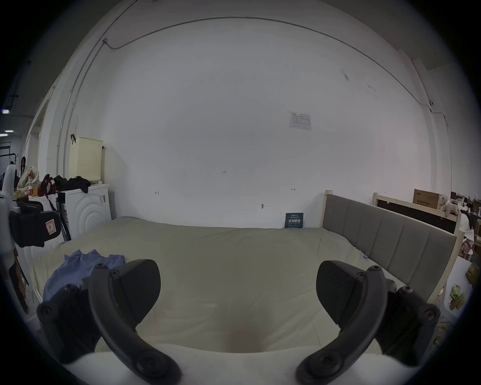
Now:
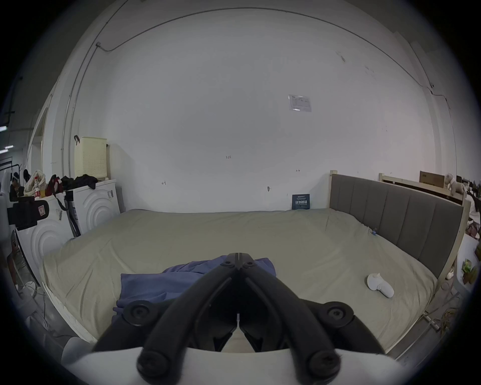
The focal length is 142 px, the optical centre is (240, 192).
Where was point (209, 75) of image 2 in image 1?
[210, 84]
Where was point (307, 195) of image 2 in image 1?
[301, 214]
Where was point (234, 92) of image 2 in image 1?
[234, 105]
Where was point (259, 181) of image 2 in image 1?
[253, 198]
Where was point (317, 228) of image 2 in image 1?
[308, 251]
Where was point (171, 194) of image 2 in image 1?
[163, 204]
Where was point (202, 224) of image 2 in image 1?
[192, 240]
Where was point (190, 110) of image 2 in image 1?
[188, 120]
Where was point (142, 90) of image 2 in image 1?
[142, 93]
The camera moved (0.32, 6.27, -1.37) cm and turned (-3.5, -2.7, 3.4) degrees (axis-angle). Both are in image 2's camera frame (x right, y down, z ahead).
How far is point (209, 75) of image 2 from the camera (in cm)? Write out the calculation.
Match in image 1: (210, 84)
Lens distortion: too large to triangulate
Depth by eye ≈ 103.0 cm
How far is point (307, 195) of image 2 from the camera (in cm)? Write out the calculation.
Match in image 1: (301, 214)
Lens distortion: too large to triangulate
Depth by eye ≈ 122.9 cm
